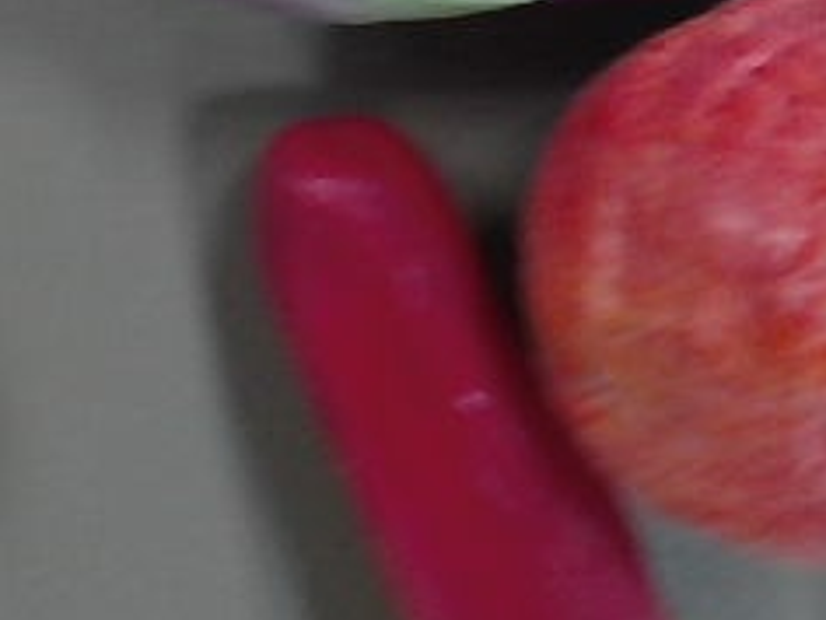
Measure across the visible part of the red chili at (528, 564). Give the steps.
Physical size ≈ 3.6 cm
Endpoints: (395, 605), (633, 532)
Size in the image = sqrt((633 - 395)^2 + (605 - 532)^2) = 249 px
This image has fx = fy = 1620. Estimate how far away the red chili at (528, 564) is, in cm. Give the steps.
Distance from the camera = focal length * physical size / size in the image = 1620 * 3.6 / 249 = 23.4 cm
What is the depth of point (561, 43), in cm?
25.3
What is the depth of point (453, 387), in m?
0.231
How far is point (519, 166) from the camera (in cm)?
25.4
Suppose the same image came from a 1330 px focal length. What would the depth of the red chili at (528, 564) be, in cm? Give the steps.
Distance from the camera = focal length * physical size / size in the image = 1330 * 3.6 / 249 = 19.2 cm
